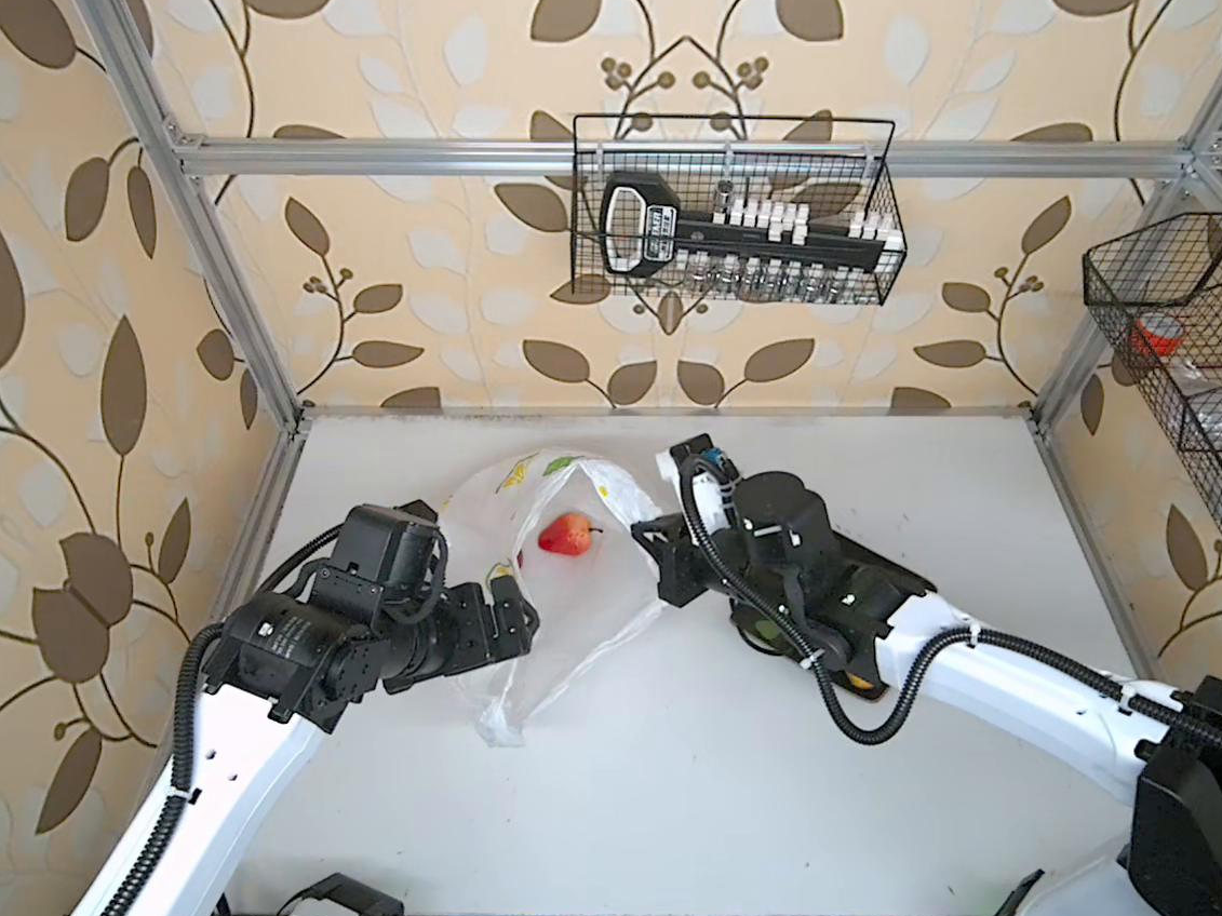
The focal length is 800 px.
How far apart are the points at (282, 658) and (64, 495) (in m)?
0.49
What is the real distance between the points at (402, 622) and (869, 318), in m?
0.84
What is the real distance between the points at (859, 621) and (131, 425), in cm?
82.0
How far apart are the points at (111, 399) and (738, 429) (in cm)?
82.4
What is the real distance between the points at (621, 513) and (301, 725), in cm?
40.4
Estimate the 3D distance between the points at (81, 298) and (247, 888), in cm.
62.6
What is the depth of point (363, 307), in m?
1.13
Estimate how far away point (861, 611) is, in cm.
59.7
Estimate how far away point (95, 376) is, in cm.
83.8
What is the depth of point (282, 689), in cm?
45.9
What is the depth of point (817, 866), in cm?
82.3
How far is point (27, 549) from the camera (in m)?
0.74
